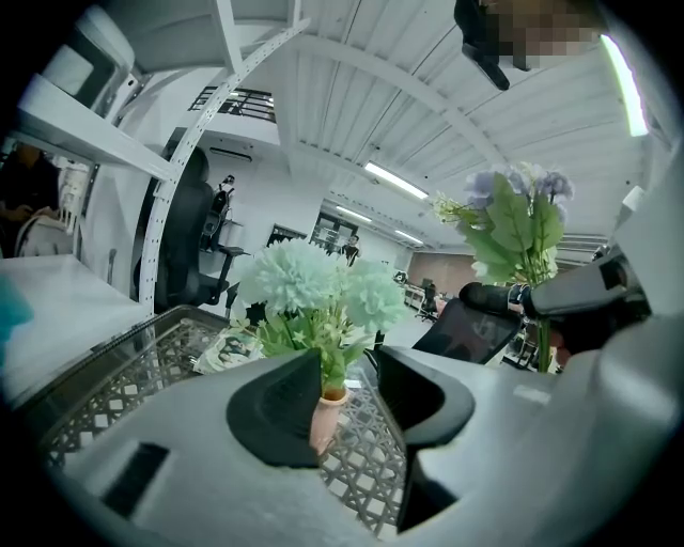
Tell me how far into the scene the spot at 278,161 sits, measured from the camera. 3.27 m
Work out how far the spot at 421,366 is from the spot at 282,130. 3.23 m
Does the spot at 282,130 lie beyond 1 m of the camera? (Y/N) Y
